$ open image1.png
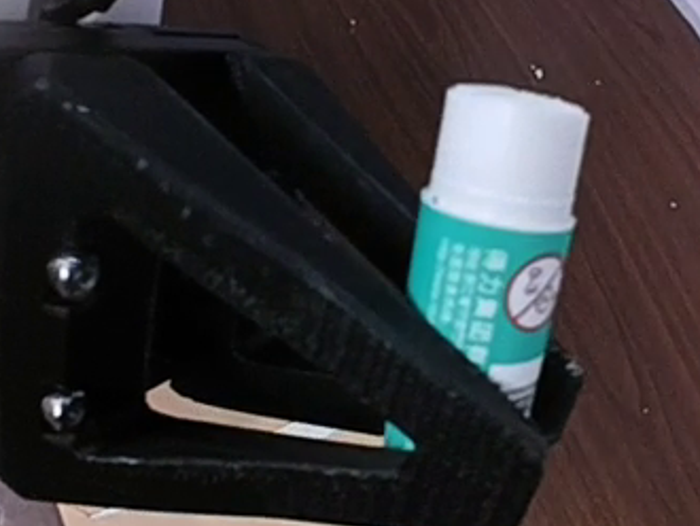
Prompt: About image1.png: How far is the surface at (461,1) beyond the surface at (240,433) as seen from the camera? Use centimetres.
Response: Roughly 42.8 centimetres

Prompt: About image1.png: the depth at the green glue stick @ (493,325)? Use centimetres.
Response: Roughly 8.5 centimetres

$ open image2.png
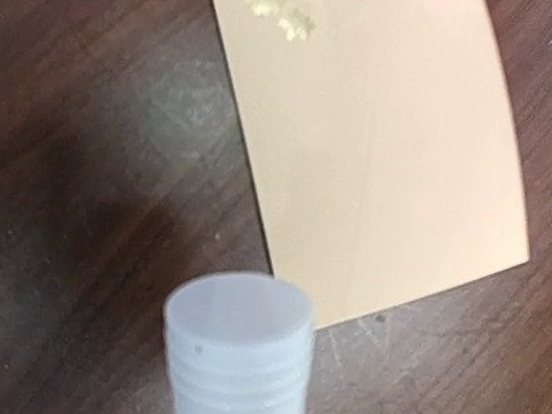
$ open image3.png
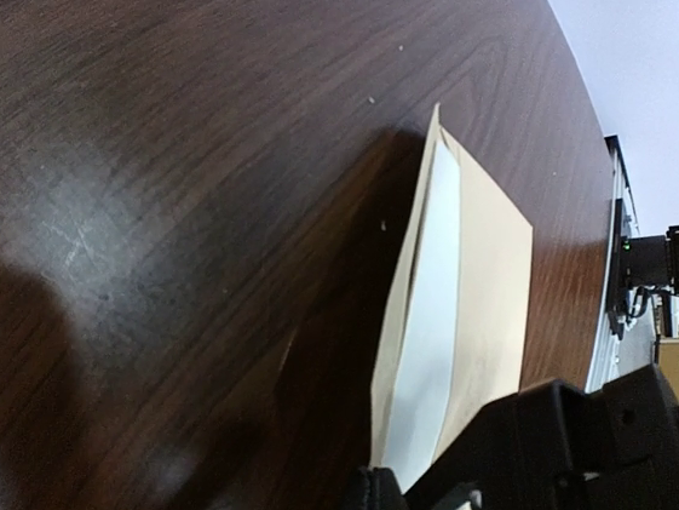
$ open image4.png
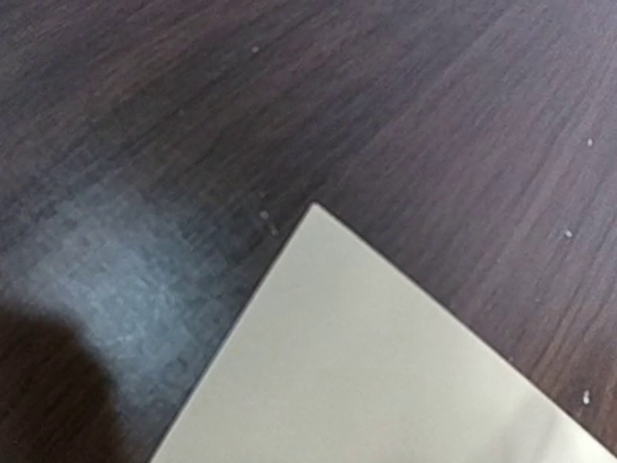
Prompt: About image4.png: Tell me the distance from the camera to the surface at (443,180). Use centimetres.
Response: Roughly 12.8 centimetres

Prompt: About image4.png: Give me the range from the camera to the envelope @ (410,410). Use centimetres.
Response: Roughly 10.7 centimetres

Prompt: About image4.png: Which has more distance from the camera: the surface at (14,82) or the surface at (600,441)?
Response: The surface at (600,441)

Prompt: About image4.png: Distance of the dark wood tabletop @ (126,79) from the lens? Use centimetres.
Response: Roughly 9.9 centimetres

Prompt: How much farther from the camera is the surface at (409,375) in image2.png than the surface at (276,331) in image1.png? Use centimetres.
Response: 8.0 centimetres

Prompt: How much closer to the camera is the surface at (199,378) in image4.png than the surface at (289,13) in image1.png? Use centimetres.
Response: 41.0 centimetres

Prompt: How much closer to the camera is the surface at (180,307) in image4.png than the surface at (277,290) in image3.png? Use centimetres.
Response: 2.2 centimetres

